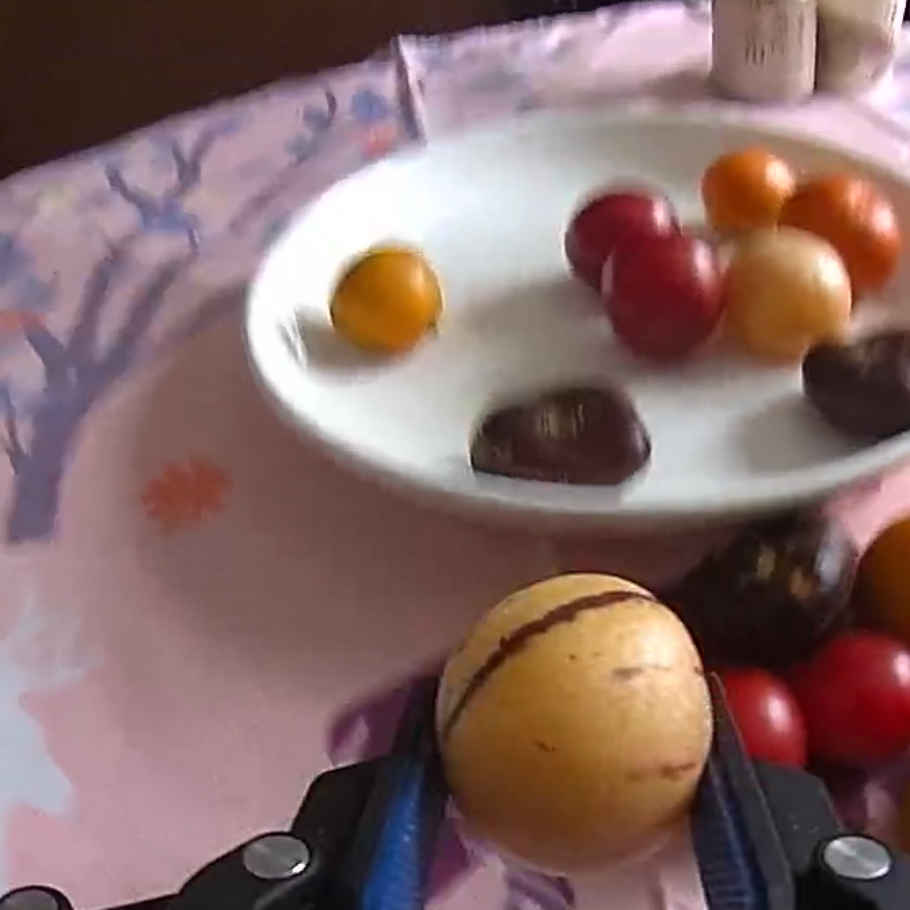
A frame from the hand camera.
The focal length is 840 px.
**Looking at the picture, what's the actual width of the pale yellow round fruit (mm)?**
34 mm

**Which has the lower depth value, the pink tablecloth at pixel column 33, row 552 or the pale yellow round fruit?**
the pale yellow round fruit

